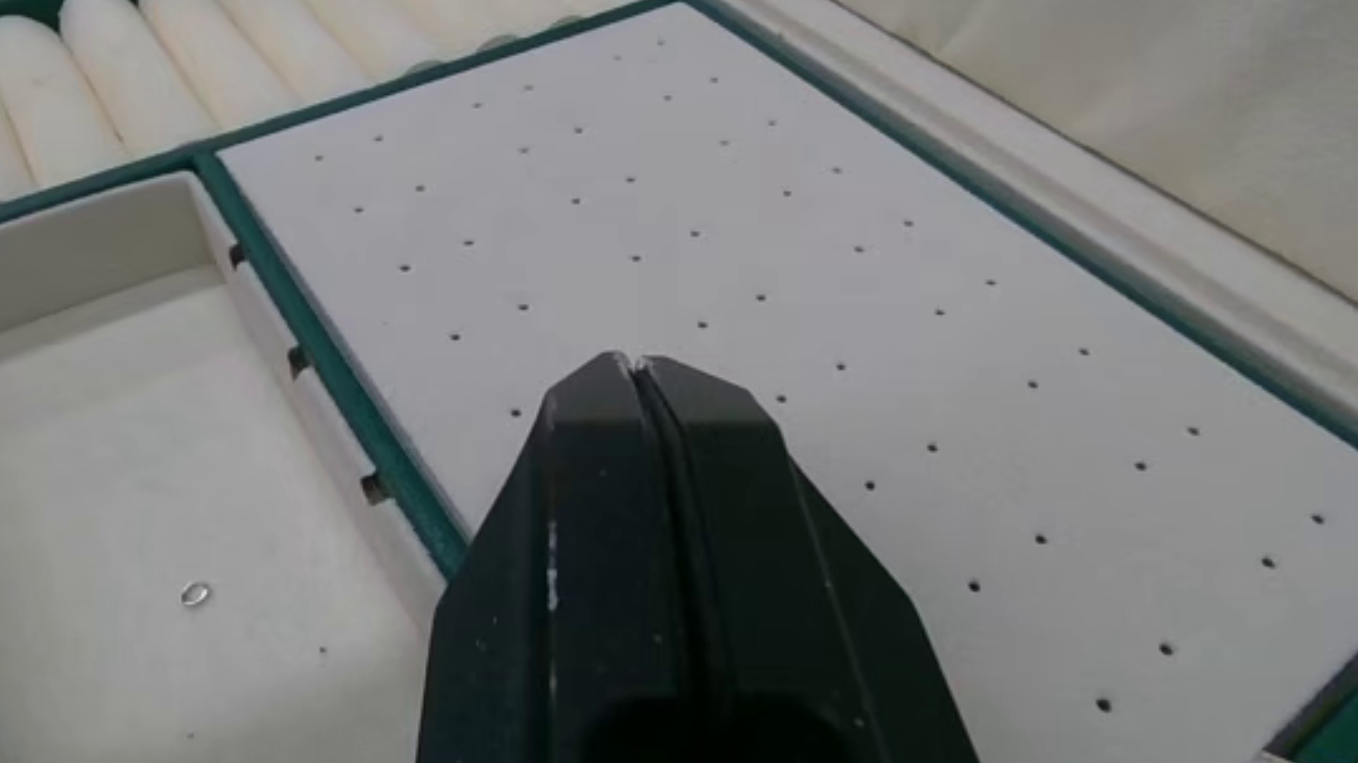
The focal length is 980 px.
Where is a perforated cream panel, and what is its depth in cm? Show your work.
Pixel: (810, 305)
Edges: (347, 113), (1271, 729)
Span in pixels = √((1271 − 347)² + (729 − 113)²) = 1111 px
Physical span ≈ 12.7 cm
Distance = focal length × physical span ÷ span in pixels = 980 × 12.7 ÷ 1111 = 11.2 cm
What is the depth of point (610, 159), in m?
0.14
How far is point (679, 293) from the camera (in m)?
0.12
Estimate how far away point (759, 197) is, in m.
0.13
